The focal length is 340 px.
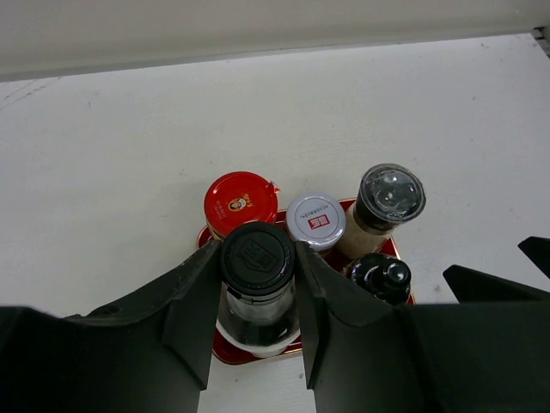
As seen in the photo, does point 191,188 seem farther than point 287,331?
Yes

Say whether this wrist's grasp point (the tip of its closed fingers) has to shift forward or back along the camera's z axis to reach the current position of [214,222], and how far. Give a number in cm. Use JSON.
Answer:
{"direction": "forward", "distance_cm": 14.1}

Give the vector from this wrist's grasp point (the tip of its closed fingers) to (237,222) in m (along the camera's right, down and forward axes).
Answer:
(-0.022, -0.007, 0.141)

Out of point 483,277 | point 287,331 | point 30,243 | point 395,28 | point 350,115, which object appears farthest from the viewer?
point 395,28

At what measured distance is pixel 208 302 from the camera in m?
0.113

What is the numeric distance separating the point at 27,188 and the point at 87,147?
0.094 m

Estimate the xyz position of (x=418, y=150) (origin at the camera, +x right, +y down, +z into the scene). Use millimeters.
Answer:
(225, -92, 502)

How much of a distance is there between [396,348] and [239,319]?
13.0cm

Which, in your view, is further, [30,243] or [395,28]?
[395,28]

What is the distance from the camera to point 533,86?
0.573 metres

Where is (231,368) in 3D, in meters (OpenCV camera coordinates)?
(-0.041, 0.173, 0.367)

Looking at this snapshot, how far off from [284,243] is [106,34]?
1.804 feet

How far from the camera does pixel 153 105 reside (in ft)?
1.682

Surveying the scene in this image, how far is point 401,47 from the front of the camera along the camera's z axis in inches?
23.42

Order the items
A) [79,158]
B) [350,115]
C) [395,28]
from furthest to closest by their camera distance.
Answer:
[395,28] → [350,115] → [79,158]

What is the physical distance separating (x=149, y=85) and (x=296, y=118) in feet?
0.789

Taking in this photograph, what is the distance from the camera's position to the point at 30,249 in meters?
0.411

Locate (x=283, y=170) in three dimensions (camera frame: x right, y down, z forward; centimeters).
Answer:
(2.1, -5.7, 47.4)

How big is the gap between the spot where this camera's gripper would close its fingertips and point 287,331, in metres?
0.049

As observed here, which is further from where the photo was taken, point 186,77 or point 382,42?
point 382,42

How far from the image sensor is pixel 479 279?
19.7 cm

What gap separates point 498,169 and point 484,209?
0.080 meters

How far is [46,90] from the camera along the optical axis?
1.694ft

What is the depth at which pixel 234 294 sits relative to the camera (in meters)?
0.132

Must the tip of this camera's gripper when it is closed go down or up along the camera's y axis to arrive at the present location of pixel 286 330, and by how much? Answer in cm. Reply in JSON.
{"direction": "down", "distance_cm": 4.3}

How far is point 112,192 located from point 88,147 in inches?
3.37

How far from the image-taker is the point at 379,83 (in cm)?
55.5
